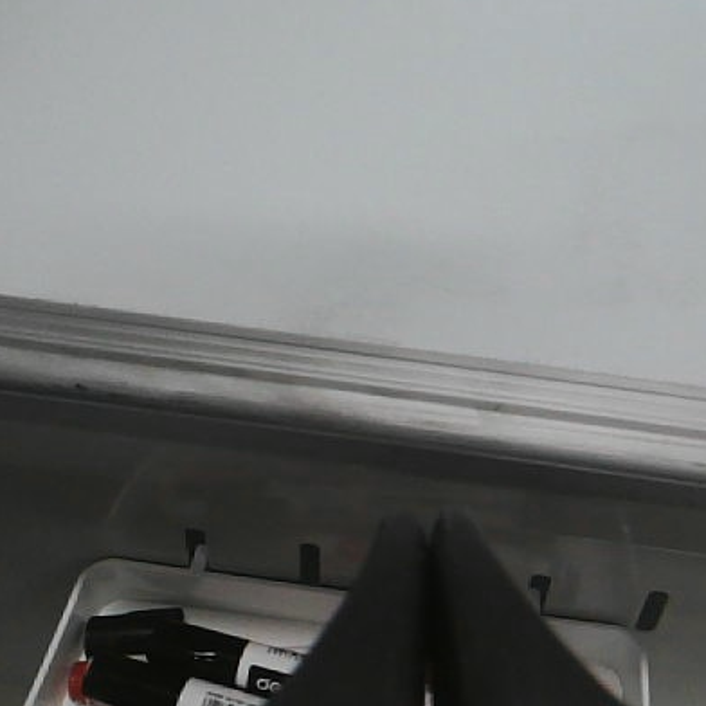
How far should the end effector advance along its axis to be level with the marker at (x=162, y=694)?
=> 12.6 cm
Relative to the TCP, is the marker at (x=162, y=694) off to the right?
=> no
